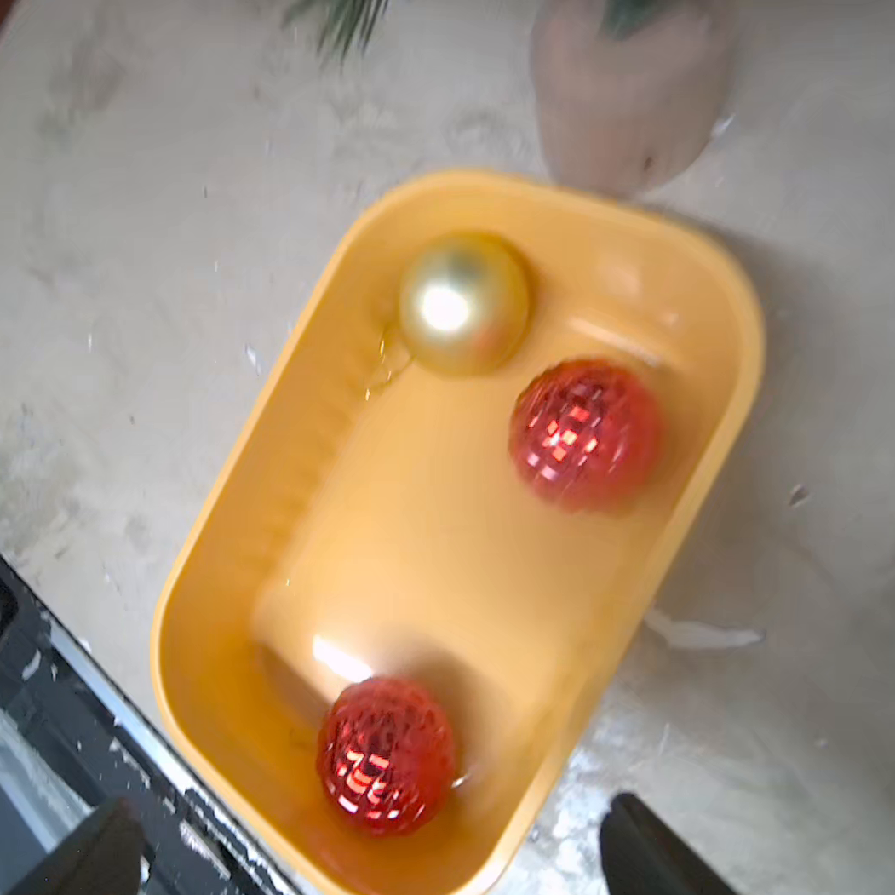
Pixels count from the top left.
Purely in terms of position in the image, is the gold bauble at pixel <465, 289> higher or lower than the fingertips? The gold bauble at pixel <465, 289> is higher in the image.
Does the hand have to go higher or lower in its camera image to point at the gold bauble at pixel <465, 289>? In the picture, up.
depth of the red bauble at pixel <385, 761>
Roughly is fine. Roughly 21 cm from the viewpoint.
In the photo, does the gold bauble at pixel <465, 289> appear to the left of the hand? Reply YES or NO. NO.
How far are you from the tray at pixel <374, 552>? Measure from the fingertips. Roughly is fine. Distance is 18 cm.
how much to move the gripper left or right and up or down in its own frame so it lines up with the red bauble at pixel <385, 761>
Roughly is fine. It's 1 cm right and 9 cm down.
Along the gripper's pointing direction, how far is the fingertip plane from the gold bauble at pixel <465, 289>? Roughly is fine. Estimated 18 cm.
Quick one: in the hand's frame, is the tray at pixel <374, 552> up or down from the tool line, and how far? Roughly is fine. You'd move 6 cm down.
